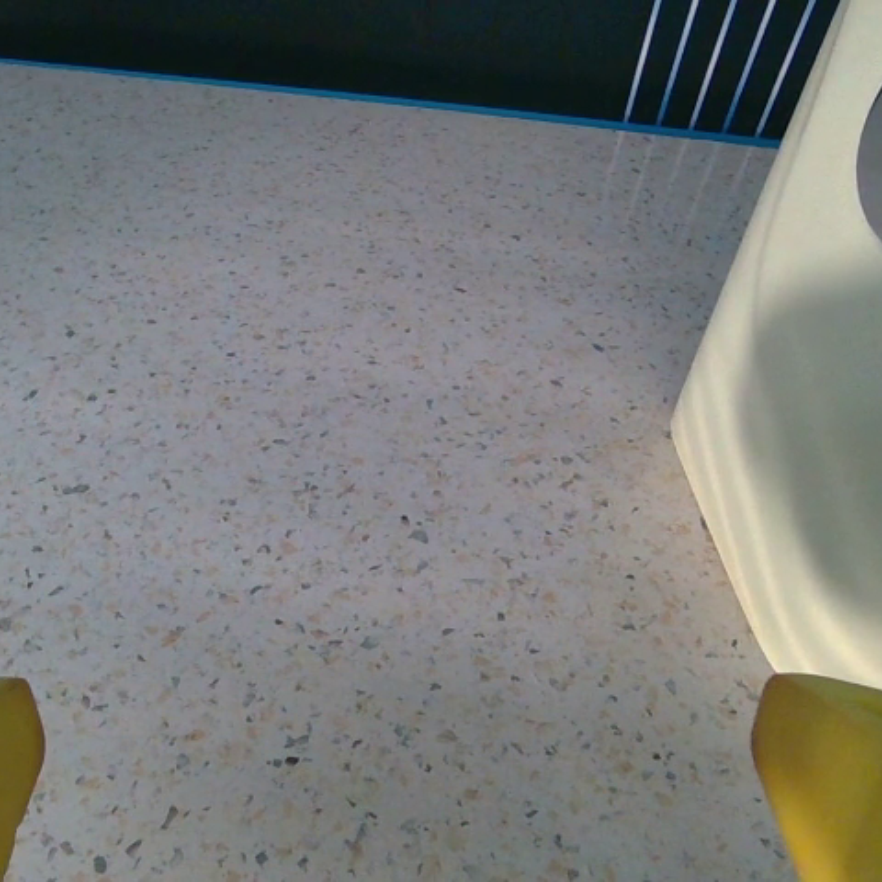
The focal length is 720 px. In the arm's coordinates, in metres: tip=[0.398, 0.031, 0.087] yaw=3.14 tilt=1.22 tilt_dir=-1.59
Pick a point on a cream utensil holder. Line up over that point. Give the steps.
Cream utensil holder: at (842, 405)
Where the gripper would land: (376, 868)
Error right in the image ≈ 0.093 m
Error up in the image ≈ 0.068 m
Image right, in the arm's axes = (cos(yaw), sin(yaw)) = (cos(3.14), sin(3.14)) = (-1.000, 0.002)
Image up, in the arm's axes = (-sin(yaw), cos(yaw)) = (-0.002, -1.000)
Move = error right × image right + error up × image up = 0.093 × (-1.000, 0.002) + 0.068 × (-0.002, -1.000) = (-0.093, -0.068) m
New position = tip + move = (0.398, 0.031) + (-0.093, -0.068) = (0.305, -0.037) m
Distance to move = √((-0.093)² + (-0.068)²) = 0.115 m
Lined up before the move (within 0.02 m)? 0.115 ≥ 0.02, so no
